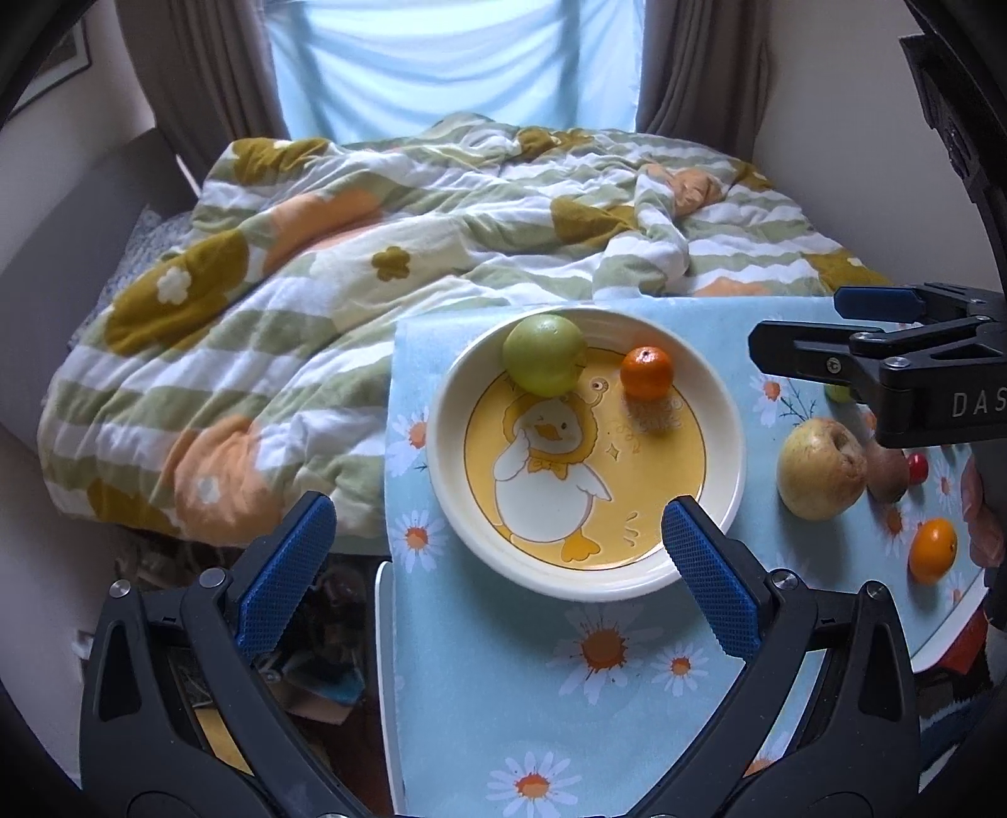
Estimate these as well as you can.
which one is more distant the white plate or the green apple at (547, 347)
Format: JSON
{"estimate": "white plate"}
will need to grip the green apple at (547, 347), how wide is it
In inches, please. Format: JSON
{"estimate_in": 2.1}
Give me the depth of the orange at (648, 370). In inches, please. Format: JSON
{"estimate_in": 9.6}
